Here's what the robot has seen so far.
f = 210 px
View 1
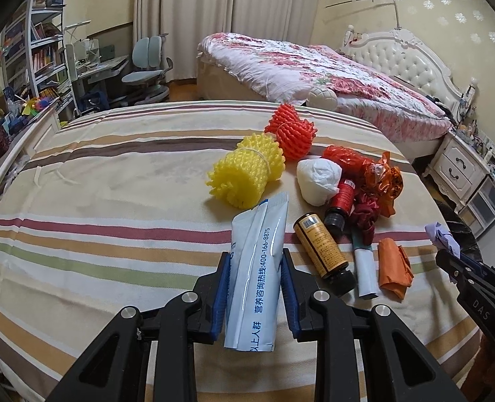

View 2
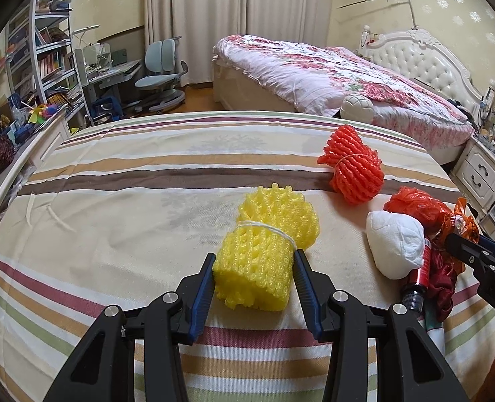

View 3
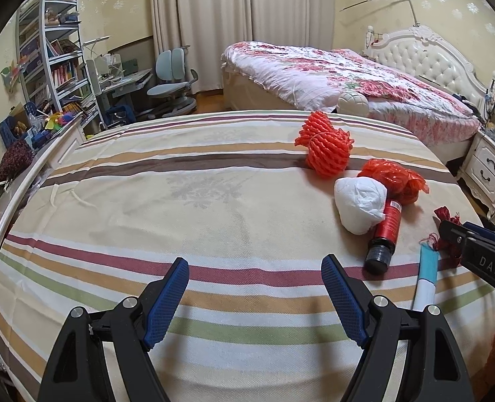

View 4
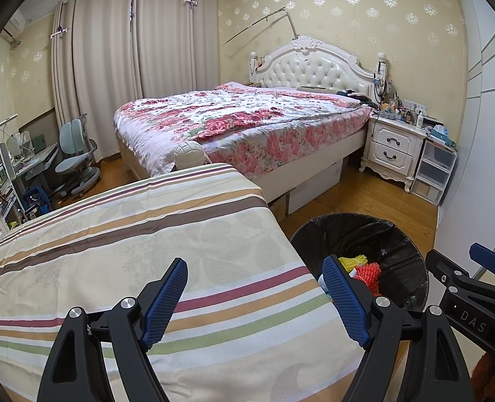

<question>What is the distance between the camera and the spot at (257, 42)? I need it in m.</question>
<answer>Around 2.30 m.</answer>
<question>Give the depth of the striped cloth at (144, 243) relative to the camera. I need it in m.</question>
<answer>Close to 0.25 m.</answer>
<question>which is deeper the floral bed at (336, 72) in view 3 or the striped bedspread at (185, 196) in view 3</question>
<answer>the floral bed</answer>
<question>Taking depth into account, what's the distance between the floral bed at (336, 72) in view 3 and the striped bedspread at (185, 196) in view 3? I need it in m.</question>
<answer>They're about 0.79 m apart.</answer>
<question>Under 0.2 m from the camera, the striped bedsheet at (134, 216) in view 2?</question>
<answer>yes</answer>
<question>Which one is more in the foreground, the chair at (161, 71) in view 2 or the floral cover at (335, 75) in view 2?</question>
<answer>That's the floral cover.</answer>
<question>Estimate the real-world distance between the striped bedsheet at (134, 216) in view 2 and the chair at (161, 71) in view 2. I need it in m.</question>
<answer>Somewhere around 2.31 m.</answer>
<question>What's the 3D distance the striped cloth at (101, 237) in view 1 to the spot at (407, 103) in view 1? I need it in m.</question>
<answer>That's roughly 1.29 m.</answer>
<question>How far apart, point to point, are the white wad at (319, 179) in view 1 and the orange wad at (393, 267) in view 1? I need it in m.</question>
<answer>Close to 0.10 m.</answer>
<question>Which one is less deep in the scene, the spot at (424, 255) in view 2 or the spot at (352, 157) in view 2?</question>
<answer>The spot at (424, 255) in view 2 is in front.</answer>
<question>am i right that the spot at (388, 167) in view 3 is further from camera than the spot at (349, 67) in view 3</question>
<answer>no</answer>
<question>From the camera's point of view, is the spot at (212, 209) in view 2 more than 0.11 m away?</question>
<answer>yes</answer>
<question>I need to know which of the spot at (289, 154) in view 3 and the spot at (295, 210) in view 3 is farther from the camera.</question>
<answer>the spot at (289, 154) in view 3</answer>
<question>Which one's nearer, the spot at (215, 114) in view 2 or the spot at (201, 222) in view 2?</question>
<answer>Pretty sure it's the spot at (201, 222) in view 2.</answer>
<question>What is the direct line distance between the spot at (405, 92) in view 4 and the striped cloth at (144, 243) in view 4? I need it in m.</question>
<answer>Just about 2.25 m.</answer>
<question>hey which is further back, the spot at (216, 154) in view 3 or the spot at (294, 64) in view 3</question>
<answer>The spot at (294, 64) in view 3 is the farther one.</answer>
